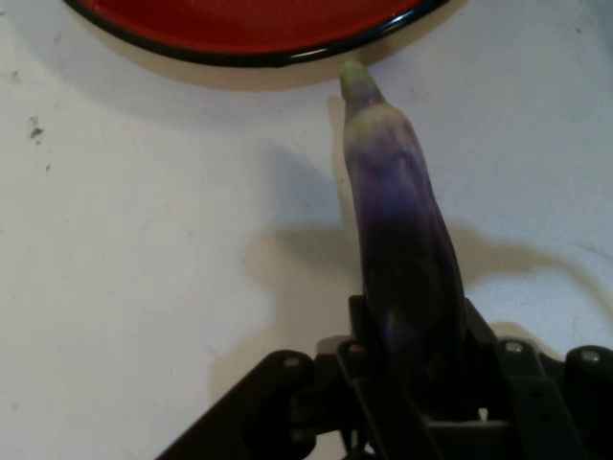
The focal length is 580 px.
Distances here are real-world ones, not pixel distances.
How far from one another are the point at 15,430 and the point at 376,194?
0.198m

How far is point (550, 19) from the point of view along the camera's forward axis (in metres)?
0.232

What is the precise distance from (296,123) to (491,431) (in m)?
0.166

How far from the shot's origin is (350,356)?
0.447ft

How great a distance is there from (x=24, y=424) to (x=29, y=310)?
4.8cm

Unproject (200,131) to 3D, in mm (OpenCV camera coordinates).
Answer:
(-46, -43, 253)

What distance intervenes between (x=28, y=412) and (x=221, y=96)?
0.527 ft

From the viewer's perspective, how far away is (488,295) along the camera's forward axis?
22.5 centimetres

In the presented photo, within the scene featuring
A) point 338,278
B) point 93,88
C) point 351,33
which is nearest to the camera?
point 351,33

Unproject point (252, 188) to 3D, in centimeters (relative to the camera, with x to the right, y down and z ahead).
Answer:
(-2.3, -1.7, 24.6)

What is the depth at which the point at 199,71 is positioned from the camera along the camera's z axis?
0.256 metres

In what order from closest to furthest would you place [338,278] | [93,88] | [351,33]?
[351,33]
[338,278]
[93,88]

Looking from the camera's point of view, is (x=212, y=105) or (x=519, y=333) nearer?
(x=519, y=333)

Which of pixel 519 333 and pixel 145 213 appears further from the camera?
pixel 145 213

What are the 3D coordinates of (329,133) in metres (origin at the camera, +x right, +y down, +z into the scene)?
(0.010, -0.040, 0.243)

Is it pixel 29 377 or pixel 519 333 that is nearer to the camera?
pixel 519 333

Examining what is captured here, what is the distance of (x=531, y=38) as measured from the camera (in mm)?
233

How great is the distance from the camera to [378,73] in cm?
24.2

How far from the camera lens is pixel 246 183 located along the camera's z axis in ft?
0.809

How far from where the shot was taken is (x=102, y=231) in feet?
0.839

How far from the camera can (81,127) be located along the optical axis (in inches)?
10.35

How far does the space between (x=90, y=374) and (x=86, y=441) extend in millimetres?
28

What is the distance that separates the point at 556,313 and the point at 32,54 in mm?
254
